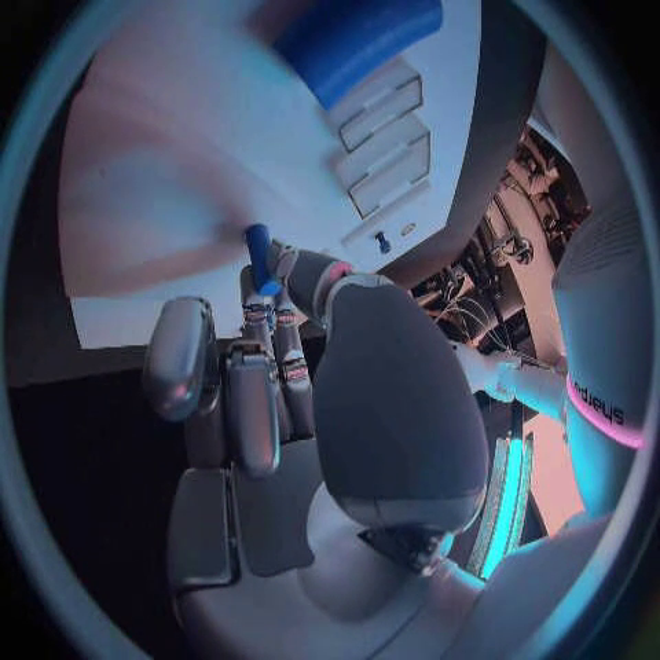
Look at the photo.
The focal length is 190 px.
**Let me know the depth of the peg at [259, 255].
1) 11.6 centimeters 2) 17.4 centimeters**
1

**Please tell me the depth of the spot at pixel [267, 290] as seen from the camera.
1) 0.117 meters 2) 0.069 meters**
1

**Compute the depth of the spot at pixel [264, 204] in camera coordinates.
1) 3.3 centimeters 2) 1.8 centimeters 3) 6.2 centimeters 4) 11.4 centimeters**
4

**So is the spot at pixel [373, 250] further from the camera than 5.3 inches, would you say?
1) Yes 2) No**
1

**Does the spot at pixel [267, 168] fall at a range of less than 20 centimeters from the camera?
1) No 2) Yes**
2

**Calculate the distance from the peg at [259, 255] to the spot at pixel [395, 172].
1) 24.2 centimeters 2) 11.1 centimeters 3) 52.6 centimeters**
2

